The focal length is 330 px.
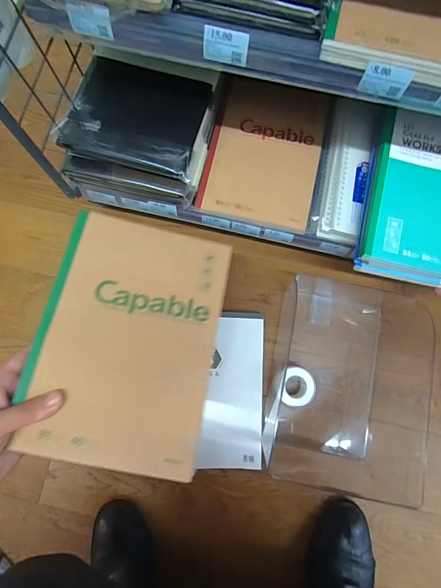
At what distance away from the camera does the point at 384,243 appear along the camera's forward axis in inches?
17.12

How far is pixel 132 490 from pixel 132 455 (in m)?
0.320

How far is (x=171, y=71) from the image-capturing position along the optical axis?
471 mm

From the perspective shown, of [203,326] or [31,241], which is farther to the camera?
[31,241]

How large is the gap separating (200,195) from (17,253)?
14.75 inches

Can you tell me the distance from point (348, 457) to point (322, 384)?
12.3 centimetres

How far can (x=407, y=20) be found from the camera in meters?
0.311

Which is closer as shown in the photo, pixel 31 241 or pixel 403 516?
pixel 403 516

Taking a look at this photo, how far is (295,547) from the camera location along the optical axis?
1.701 feet

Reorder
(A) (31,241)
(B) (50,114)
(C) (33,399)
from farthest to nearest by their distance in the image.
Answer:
(A) (31,241), (B) (50,114), (C) (33,399)

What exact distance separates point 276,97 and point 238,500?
0.674 m

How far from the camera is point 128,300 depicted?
351 mm

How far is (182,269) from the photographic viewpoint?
371mm

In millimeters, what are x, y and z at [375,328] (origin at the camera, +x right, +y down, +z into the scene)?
(279, 62, 585)

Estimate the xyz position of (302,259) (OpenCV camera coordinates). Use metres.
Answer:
(0.153, -0.064, 0.610)

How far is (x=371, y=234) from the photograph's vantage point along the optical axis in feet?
1.432

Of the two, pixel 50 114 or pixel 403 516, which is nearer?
pixel 50 114

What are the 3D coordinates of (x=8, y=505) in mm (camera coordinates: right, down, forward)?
(-354, 354, 543)

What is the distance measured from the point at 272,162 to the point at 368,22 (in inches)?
8.91

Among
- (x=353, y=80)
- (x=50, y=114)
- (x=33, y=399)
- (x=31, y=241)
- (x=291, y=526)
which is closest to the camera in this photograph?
(x=33, y=399)

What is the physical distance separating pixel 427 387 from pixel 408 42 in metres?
0.509

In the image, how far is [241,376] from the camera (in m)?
0.560

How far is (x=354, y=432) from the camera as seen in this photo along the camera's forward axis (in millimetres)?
556
